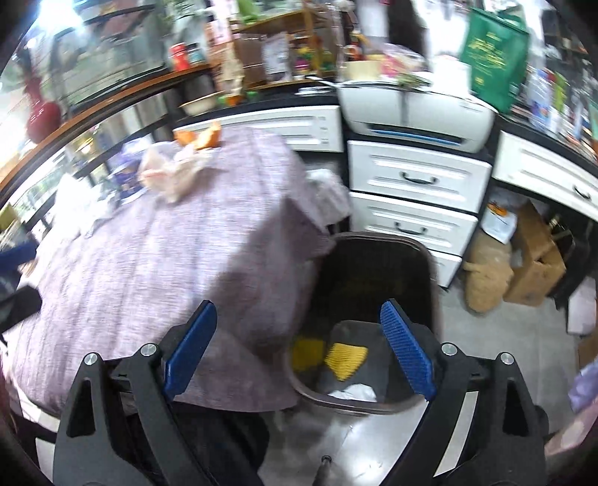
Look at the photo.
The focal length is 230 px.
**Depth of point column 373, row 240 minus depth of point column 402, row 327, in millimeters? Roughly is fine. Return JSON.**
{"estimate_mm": 322}

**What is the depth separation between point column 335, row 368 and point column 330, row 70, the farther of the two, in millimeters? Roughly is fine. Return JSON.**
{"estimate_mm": 231}

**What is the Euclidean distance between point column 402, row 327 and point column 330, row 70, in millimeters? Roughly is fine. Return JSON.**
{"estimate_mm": 965}

